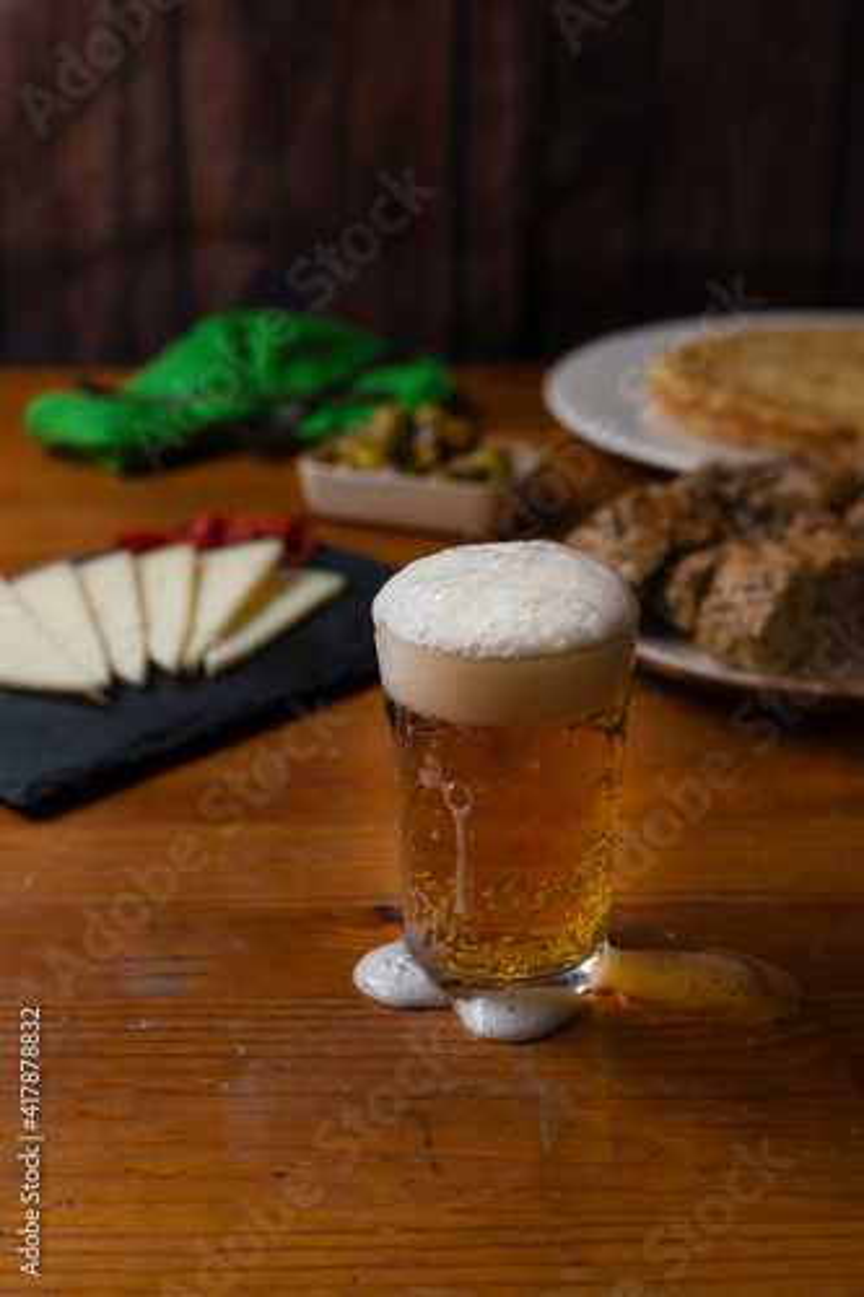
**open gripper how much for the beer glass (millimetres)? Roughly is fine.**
66 millimeters

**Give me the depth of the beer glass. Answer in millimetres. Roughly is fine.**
642 millimeters

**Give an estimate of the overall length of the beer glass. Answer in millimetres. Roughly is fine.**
129 millimeters

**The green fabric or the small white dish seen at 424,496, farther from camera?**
the green fabric

